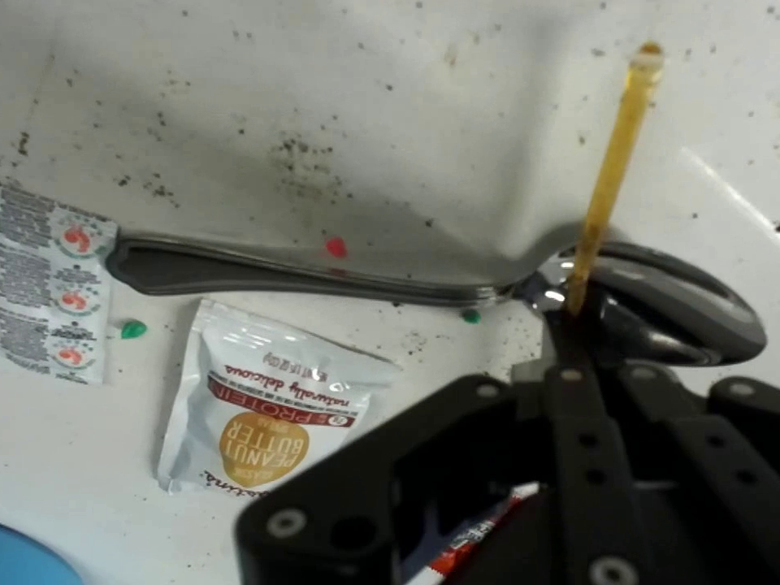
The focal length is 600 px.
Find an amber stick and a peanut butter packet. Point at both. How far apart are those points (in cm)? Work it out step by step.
Amber stick: at (612, 177), depth ≈ 15.8 cm
Peanut butter packet: at (266, 397), depth ≈ 20.7 cm
Gap in the image plane ≈ 12.7 cm
Depth gap = 20.7 - 15.8 = 4.9 cm
Straight-line distance = √(gap in the image plane² + depth gap²) = √(12.7² + 4.9²) = 13.6 cm
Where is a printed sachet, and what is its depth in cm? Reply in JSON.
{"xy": [47, 284], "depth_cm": 18.8}
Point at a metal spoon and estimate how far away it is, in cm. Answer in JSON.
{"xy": [392, 288], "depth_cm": 18.4}
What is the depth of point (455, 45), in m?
0.143
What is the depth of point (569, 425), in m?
0.101
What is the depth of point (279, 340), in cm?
20.1
